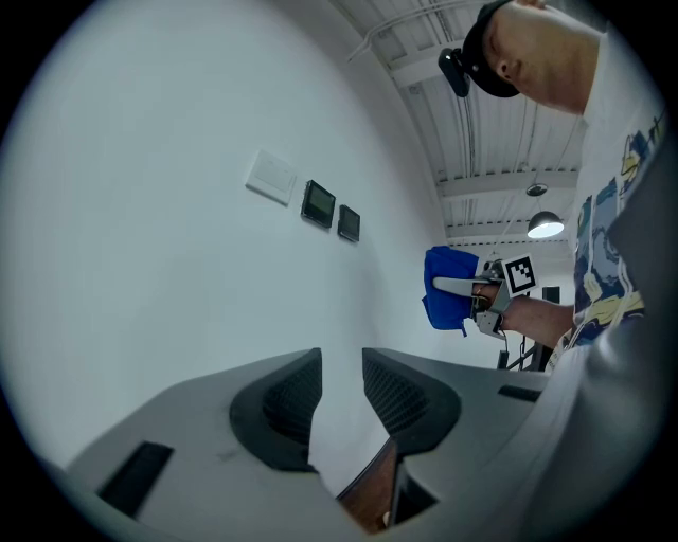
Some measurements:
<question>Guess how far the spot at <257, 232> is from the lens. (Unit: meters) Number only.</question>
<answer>0.248</answer>
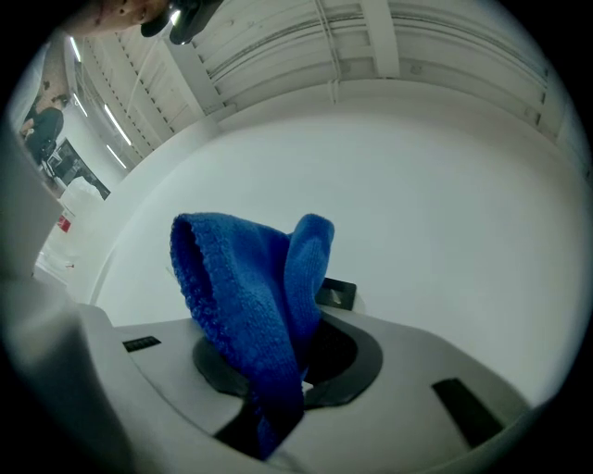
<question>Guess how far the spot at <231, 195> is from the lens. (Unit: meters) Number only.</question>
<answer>0.275</answer>
